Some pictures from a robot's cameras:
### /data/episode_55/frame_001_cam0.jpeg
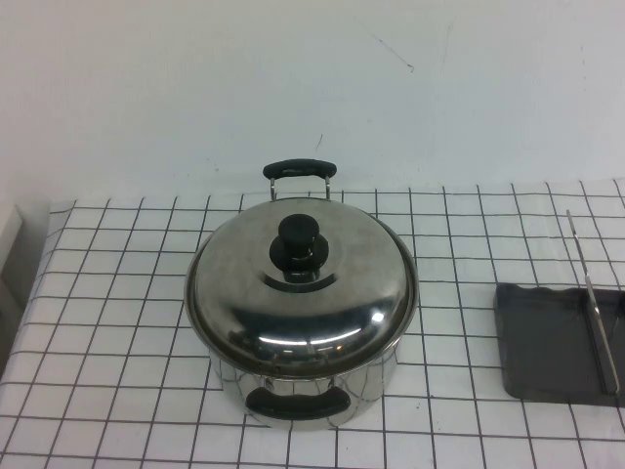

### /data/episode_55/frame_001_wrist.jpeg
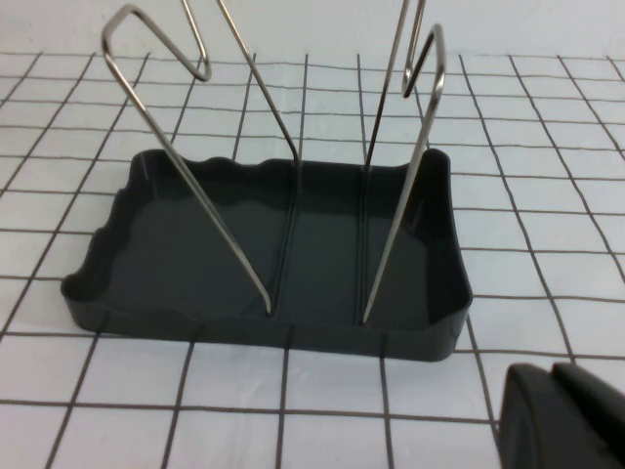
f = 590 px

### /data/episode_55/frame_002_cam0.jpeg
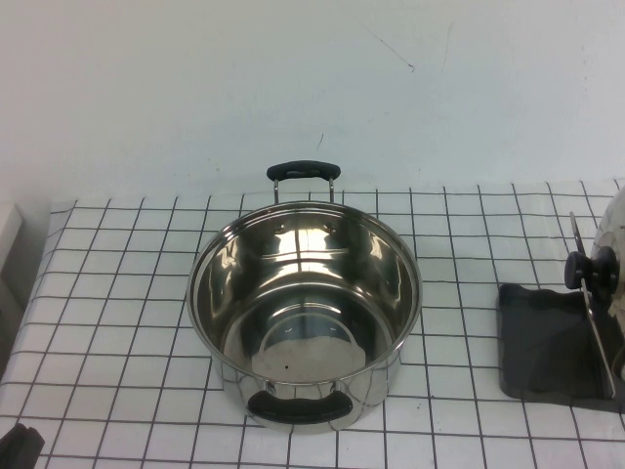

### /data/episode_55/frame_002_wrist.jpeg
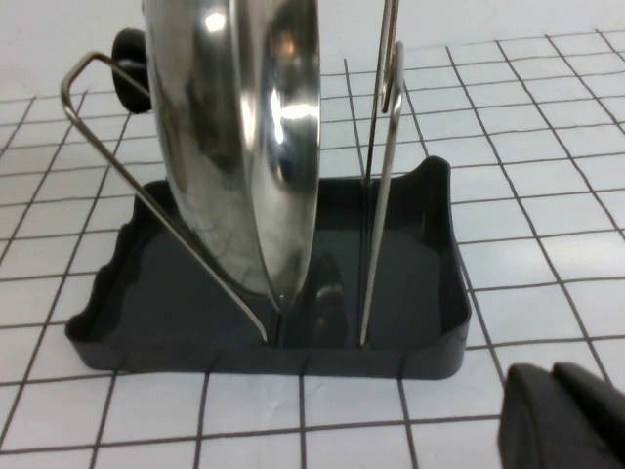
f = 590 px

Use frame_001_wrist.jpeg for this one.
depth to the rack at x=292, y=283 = 0.34 m
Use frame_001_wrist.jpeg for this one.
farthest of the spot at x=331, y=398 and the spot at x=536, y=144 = The spot at x=536, y=144
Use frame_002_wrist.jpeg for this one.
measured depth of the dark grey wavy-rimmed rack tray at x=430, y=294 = 0.34 m
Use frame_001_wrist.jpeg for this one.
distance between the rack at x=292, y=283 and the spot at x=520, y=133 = 0.25 m
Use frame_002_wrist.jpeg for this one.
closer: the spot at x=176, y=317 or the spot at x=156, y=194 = The spot at x=176, y=317
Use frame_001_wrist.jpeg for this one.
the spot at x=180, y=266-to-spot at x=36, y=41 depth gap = 0.19 m
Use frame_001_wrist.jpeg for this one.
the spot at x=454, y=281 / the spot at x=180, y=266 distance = 0.16 m
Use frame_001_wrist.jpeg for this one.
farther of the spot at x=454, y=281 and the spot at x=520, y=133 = The spot at x=520, y=133
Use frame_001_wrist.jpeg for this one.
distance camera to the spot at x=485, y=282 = 0.36 m
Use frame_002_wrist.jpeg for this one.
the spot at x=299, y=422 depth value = 0.29 m
